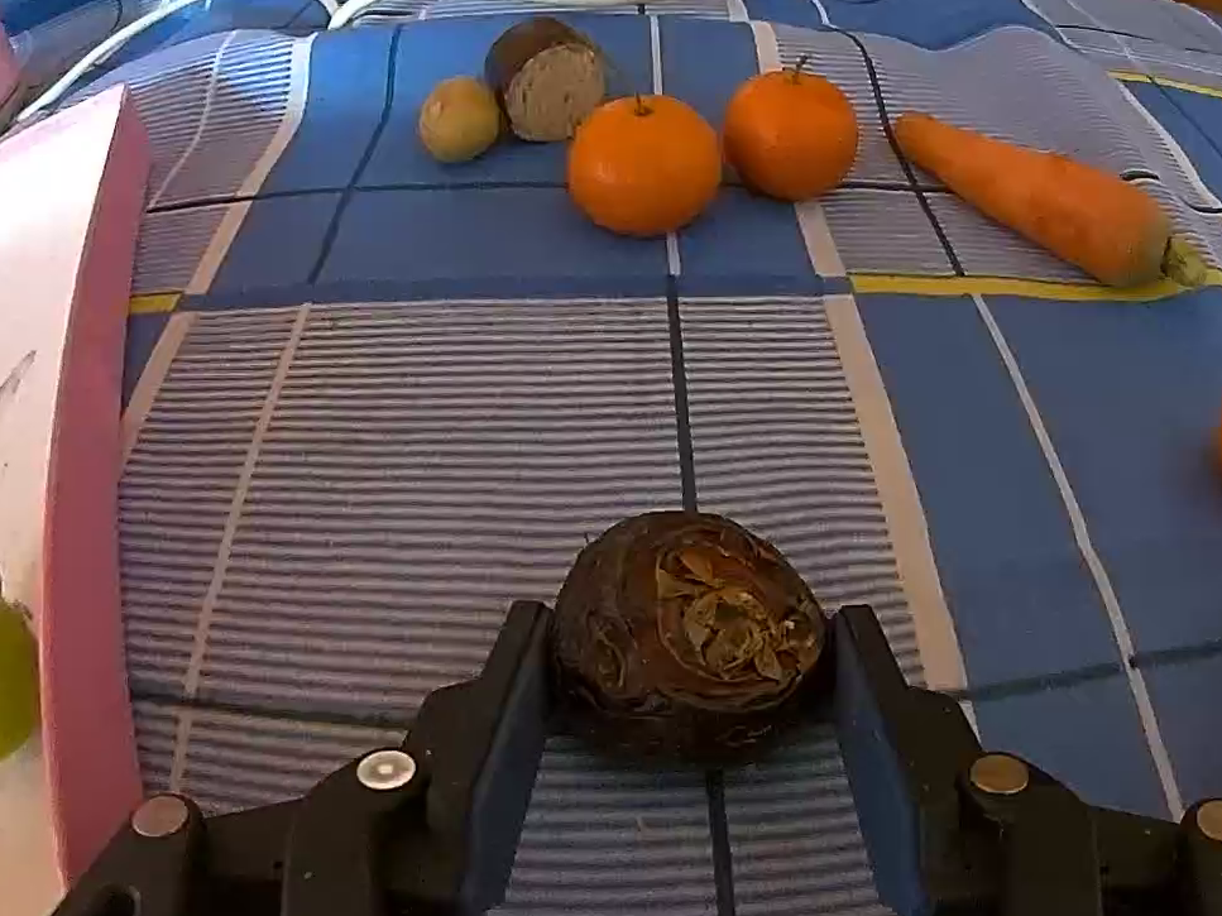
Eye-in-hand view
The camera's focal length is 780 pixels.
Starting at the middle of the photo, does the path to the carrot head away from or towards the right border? Towards
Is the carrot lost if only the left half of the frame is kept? Yes
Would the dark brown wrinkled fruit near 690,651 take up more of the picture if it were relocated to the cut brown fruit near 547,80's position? No
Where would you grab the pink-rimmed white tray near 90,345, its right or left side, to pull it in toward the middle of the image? Right
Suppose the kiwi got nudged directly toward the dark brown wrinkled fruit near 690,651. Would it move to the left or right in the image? Right
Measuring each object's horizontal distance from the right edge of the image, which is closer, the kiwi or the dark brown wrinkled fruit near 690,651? The dark brown wrinkled fruit
